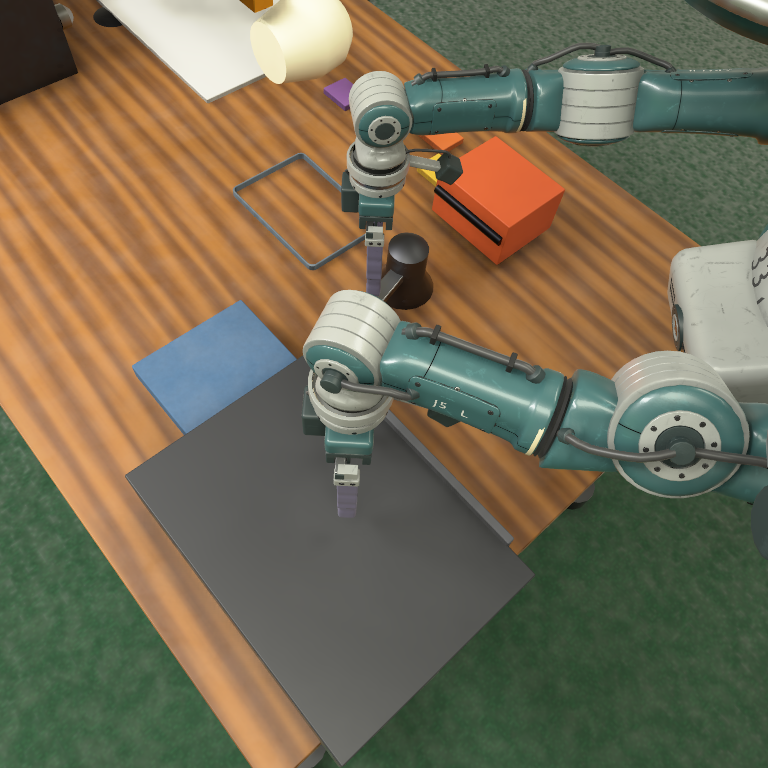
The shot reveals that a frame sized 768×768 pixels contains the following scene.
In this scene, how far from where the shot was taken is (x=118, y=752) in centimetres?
135.0

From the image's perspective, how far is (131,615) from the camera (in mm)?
1481

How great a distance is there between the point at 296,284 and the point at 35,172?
0.456 m

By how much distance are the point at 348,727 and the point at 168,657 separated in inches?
38.54

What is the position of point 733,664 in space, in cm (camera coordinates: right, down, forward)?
(79.0, 63.4, 152.2)

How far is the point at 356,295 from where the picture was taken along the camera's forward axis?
46.9 centimetres

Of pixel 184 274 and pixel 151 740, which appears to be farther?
pixel 151 740

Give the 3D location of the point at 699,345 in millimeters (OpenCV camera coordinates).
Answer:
(253, -31, 540)

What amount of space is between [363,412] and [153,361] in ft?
1.285

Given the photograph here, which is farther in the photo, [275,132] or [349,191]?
[275,132]

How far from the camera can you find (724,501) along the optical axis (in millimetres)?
1721

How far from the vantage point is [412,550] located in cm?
69.4

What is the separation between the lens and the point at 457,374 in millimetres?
448

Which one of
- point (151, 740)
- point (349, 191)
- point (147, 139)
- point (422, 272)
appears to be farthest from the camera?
point (151, 740)

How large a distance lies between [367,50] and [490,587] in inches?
39.85

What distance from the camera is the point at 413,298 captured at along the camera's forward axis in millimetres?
953

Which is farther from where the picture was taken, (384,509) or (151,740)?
(151,740)

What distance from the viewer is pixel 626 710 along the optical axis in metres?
1.458

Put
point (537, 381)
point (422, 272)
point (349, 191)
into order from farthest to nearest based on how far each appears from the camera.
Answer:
1. point (422, 272)
2. point (349, 191)
3. point (537, 381)

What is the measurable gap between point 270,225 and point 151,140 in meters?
0.267

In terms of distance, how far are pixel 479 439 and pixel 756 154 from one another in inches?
84.80

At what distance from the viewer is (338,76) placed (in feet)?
3.959

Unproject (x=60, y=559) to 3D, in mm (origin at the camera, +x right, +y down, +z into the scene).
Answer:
(-735, 399, 1530)
